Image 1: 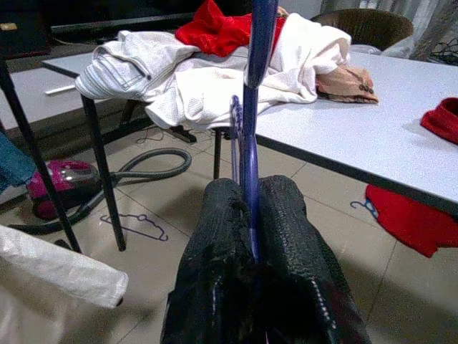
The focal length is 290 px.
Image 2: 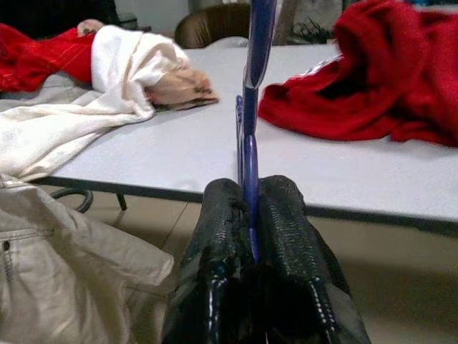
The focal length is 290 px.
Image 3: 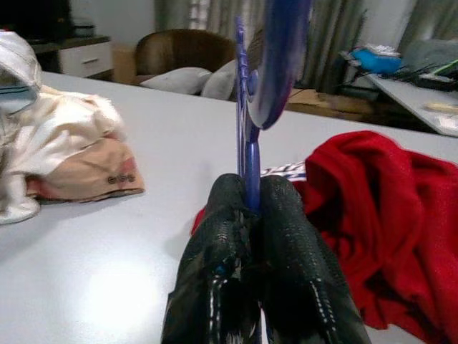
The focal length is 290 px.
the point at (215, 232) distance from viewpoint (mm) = 65
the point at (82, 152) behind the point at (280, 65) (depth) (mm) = 280
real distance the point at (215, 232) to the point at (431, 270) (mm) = 232
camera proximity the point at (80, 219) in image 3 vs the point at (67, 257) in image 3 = point at (67, 257) in image 3
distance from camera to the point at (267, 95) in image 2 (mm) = 411
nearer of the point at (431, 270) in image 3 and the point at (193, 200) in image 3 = point at (431, 270) in image 3
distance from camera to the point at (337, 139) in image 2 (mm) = 345
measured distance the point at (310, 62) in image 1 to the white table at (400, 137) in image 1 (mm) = 195
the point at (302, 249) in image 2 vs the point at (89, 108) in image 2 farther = point at (89, 108) in image 2
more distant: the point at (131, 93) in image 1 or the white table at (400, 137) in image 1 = point at (131, 93) in image 1
